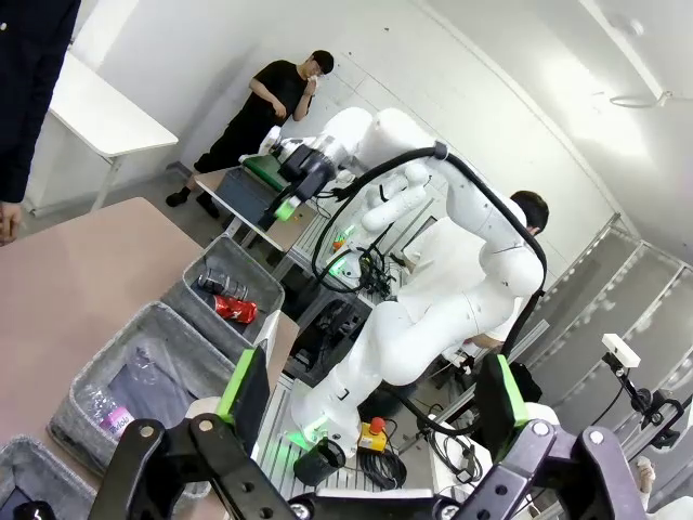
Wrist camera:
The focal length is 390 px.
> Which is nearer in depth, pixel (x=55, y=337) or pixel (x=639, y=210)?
Closer: pixel (x=55, y=337)
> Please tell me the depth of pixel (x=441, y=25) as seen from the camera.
It's roughly 3.02 m from the lens.
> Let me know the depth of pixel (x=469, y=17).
I'd say 2.75 m.
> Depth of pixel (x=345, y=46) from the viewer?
Around 3.13 m.
